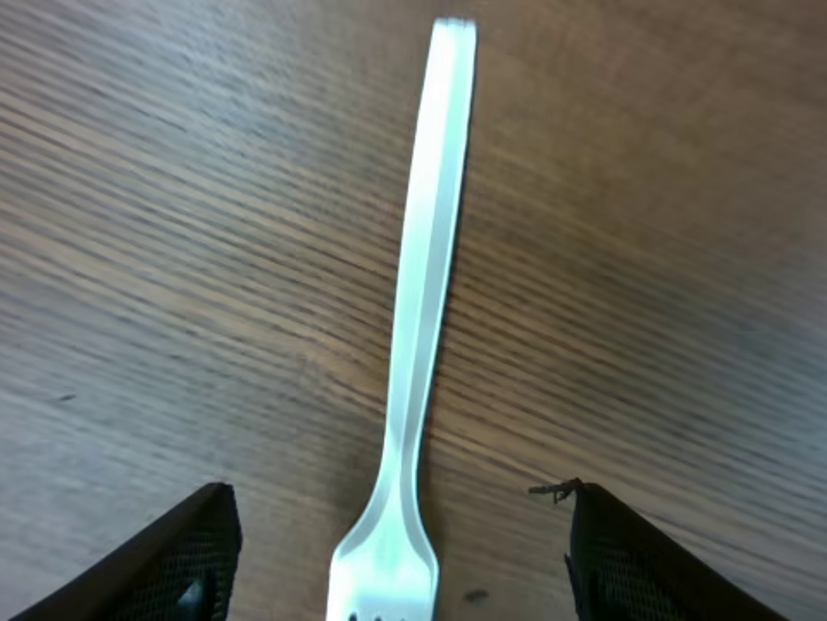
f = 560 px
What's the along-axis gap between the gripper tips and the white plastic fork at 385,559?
Roughly 2.5 cm.

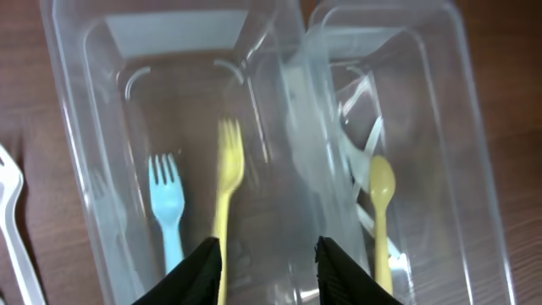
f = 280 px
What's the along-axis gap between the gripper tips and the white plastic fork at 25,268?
Roughly 6.8 cm.

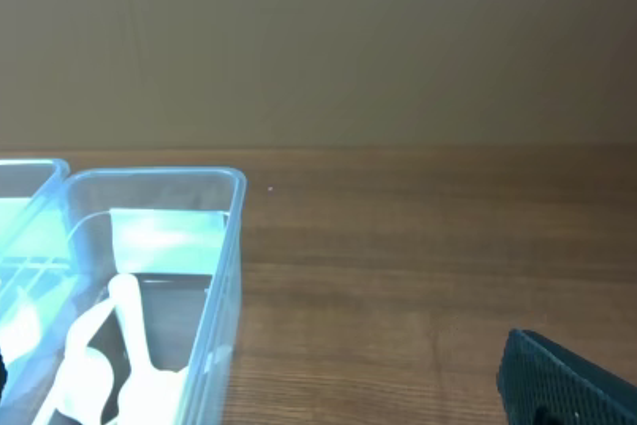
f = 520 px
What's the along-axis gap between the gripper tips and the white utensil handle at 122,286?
Roughly 24.2 cm.

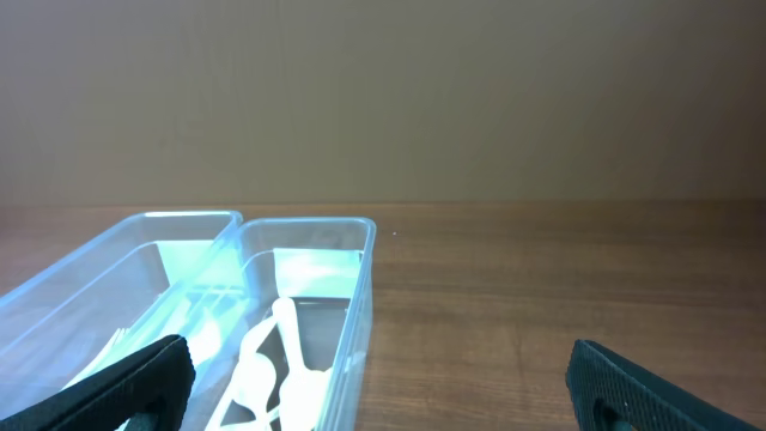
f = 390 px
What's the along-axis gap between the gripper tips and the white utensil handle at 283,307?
Roughly 24.3 cm.

